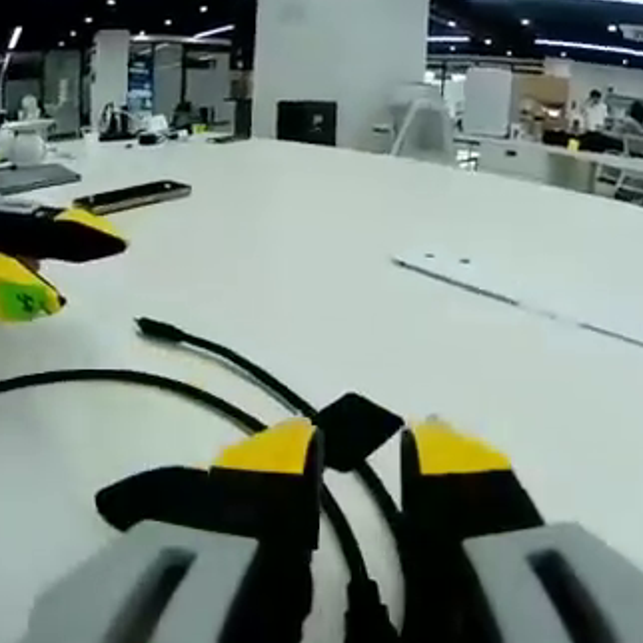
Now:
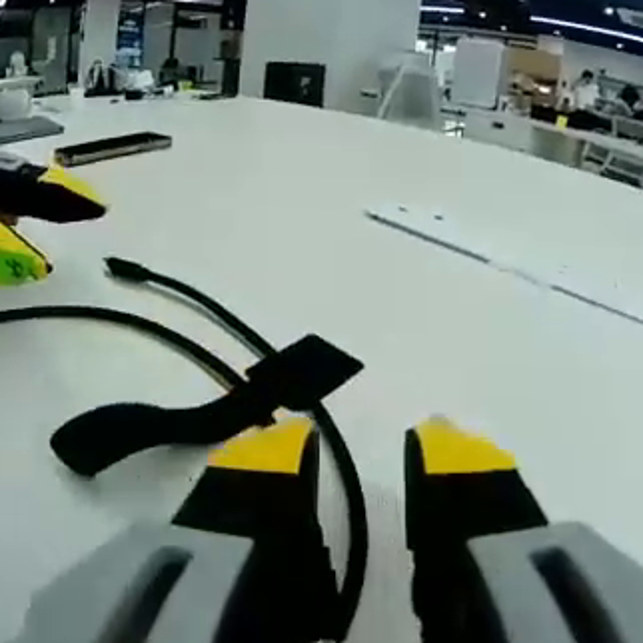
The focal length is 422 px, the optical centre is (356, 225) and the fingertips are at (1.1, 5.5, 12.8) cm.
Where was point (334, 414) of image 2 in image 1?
[377, 469]
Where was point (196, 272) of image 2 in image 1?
[230, 334]
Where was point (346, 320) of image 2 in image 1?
[384, 377]
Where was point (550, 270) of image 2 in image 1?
[577, 308]
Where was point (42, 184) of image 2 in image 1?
[58, 223]
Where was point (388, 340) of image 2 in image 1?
[424, 392]
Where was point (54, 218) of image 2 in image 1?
[72, 258]
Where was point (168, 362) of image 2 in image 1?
[208, 424]
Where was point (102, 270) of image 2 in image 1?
[133, 330]
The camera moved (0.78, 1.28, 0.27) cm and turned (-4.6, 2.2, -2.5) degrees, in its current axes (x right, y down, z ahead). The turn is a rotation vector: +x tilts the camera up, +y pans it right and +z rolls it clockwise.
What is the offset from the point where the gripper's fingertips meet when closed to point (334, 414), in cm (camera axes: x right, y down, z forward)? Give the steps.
In image 1: (377, 469)
Lens distortion: too large to triangulate
Depth by eye ≈ 15.8 cm
Right of the camera ≈ -0.9 cm
Down from the camera ≈ 7.6 cm
From the fingertips = (right, down, depth) - fingertips = (-0.9, 7.6, 15.8) - (1.1, 5.5, 12.8) = (-2.0, 2.1, 3.0) cm
Between the fingers? no
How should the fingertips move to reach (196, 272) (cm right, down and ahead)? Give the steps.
In image 1: (230, 334)
Lens distortion: too large to triangulate
Depth by eye ≈ 25.1 cm
Right of the camera ≈ -10.0 cm
Down from the camera ≈ 3.0 cm
From the fingertips = (right, down, depth) - fingertips = (-10.0, 3.0, 25.1) - (1.1, 5.5, 12.8) = (-11.1, -2.5, 12.3) cm
Between the fingers? no
